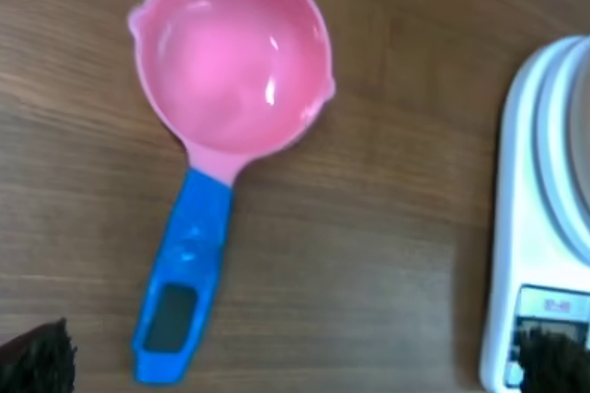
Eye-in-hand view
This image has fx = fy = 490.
Prompt: If you cut the photo in half but wanted to keep the blue handle, which half would you keep, right or left?
Response: left

Prompt: Hit the blue handle sideways toward the nearest side edge of the frame. Which way is that, left or right?
Response: left

